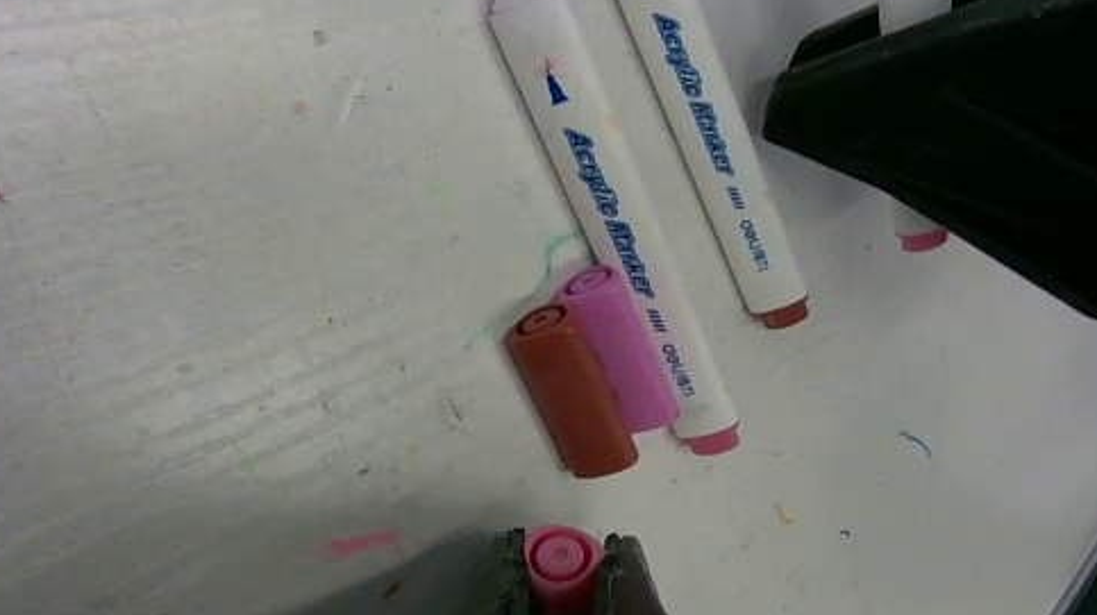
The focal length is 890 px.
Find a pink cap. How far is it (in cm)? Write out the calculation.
Pixel: (600, 298)
Edge pixels: (581, 274), (665, 425)
Size in pixels = sqrt((665 - 581)**2 + (425 - 274)**2) = 173 px
True size ~ 3.2 cm
Depth = focal length * true size / size in pixels = 890 * 3.2 / 173 = 16.5 cm
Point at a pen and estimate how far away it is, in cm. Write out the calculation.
Pixel: (534, 26)
Edge pixels: (556, 170), (622, 141)
Size in pixels = sqrt((622 - 556)**2 + (170 - 141)**2) = 72 px
True size ~ 1.2 cm
Depth = focal length * true size / size in pixels = 890 * 1.2 / 72 = 14.8 cm
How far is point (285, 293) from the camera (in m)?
0.118
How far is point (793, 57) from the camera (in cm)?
18.8
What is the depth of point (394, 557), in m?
0.136
